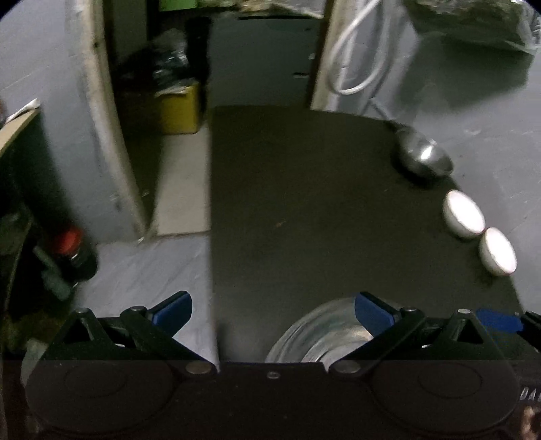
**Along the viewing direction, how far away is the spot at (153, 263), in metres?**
1.018 m

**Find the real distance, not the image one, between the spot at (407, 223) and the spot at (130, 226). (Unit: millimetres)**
1074 mm

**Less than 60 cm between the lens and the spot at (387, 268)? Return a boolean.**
true

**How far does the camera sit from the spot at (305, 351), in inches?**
7.3 in

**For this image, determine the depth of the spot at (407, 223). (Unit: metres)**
0.318 m

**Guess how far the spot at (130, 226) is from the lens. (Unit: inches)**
39.3 in

